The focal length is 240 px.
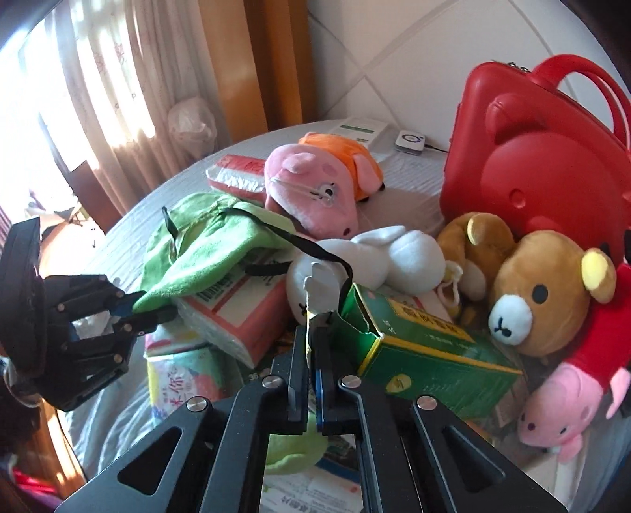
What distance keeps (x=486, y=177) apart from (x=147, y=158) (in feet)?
4.985

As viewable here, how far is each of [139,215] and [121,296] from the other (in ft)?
1.090

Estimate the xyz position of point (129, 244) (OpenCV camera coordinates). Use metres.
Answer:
(-0.329, -0.047, 0.354)

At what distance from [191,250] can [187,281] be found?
3.8 centimetres

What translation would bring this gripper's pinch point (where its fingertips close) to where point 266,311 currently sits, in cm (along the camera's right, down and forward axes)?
(-3.1, -0.8, 3.3)

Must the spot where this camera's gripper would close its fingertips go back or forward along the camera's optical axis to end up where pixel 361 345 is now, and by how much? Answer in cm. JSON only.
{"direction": "back", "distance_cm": 3.1}

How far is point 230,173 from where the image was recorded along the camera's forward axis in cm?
28.4

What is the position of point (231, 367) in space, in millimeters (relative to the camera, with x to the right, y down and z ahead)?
(-70, 87, 196)

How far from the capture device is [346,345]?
0.356ft

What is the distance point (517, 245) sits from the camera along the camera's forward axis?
0.151 meters

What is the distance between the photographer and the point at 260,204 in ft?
0.857

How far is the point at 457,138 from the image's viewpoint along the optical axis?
0.203m

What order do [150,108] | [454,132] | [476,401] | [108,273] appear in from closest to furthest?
1. [476,401]
2. [454,132]
3. [108,273]
4. [150,108]

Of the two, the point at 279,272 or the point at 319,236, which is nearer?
the point at 279,272

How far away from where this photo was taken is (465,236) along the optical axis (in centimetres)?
18.0

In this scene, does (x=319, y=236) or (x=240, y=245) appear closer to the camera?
(x=240, y=245)

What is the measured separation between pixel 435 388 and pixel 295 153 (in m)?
0.217

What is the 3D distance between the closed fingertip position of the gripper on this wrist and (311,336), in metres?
0.020

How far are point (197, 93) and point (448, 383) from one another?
5.270ft

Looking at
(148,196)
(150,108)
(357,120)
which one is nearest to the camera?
(148,196)

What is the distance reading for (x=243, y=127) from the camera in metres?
0.740

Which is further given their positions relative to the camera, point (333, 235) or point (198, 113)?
point (198, 113)

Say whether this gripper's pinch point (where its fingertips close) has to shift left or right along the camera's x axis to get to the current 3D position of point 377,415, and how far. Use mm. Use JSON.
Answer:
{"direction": "right", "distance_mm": 18}

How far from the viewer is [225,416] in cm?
6.6

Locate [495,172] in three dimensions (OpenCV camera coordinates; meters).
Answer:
(0.184, -0.097, 0.176)

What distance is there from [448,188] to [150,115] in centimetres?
137.9

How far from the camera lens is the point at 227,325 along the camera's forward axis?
5.92 inches
